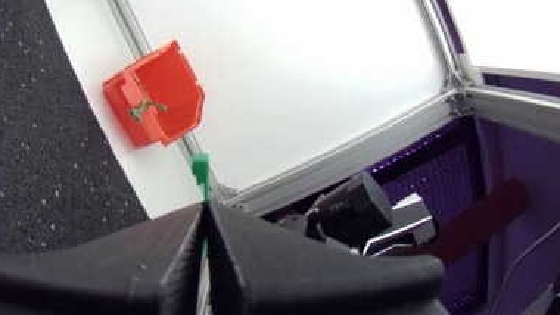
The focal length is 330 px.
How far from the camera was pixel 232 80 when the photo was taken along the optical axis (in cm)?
82.0

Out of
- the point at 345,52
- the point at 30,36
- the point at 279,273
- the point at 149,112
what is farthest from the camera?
the point at 345,52

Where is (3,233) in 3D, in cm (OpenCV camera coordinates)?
(-21.6, 7.1, 19.7)

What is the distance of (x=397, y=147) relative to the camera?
2.859 ft

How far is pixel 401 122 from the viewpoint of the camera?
2.800 ft

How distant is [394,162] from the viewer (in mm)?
2895

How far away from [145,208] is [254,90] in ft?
1.459

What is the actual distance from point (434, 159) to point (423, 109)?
216.6 cm

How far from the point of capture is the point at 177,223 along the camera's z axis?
0.083 m

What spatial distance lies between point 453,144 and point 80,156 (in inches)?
116.15

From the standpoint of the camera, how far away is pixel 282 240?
0.069 metres

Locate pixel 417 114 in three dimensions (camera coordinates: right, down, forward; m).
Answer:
(0.379, -0.106, 0.852)

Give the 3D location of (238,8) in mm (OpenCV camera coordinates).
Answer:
(-94, -371, 770)

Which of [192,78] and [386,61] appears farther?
[386,61]

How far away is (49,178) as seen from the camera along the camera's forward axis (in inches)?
11.09

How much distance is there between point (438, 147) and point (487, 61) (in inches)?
88.00

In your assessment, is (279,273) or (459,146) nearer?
(279,273)

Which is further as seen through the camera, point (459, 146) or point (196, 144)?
point (459, 146)

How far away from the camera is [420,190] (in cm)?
285.8

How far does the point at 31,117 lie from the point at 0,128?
5.6 cm

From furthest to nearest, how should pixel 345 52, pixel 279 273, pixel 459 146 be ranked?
1. pixel 459 146
2. pixel 345 52
3. pixel 279 273

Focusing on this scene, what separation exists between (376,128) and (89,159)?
71.1 centimetres

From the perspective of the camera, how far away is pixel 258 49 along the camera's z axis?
0.804 metres
